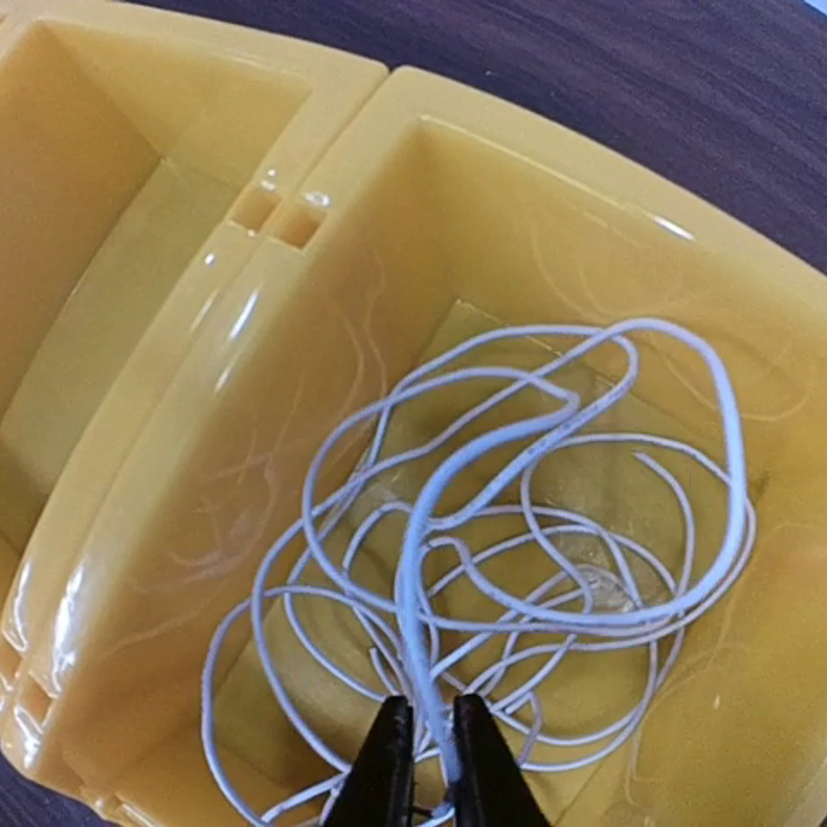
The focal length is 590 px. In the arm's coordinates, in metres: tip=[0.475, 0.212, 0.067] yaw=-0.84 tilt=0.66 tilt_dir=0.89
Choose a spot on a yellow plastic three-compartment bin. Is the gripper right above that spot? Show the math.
Yellow plastic three-compartment bin: at (164, 240)
Spot straight below the gripper: (454, 673)
Gap right in the image ≈ -0.091 m
Gap up in the image ≈ 0.127 m
Image right, in the arm's axes = (cos(yaw), sin(yaw)) = (cos(-0.84), sin(-0.84)) = (0.667, -0.745)
Image up, in the arm's axes = (-sin(yaw), cos(yaw)) = (0.745, 0.667)
Move = gap right × image right + gap up × image up = -0.091 × (0.667, -0.745) + 0.127 × (0.745, 0.667) = (0.034, 0.153) m
New position = tip + move = (0.475, 0.212) + (0.034, 0.153) = (0.509, 0.365) m
Length of the move = √(0.034² + 0.153²) = 0.157 m
Lined up (within 0.02 m)? 0.157 ≥ 0.02, so no
